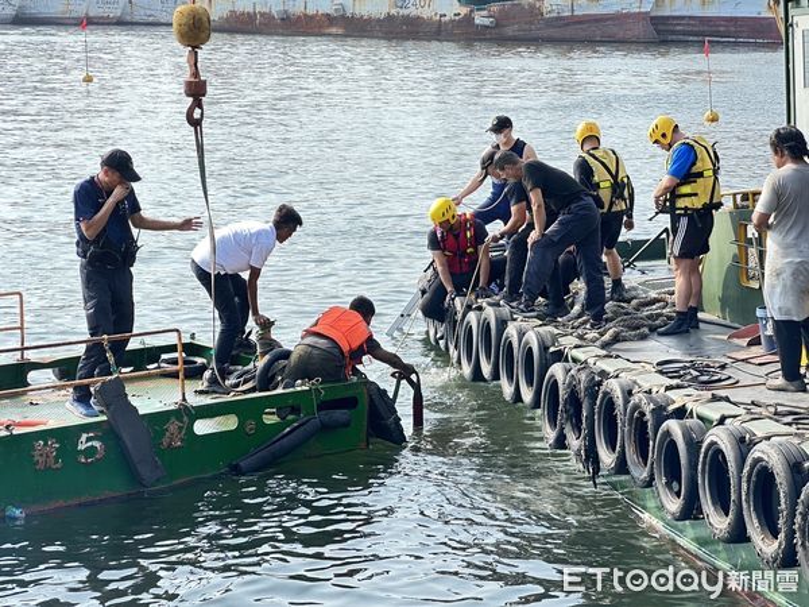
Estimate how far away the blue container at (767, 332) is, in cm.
1239.5
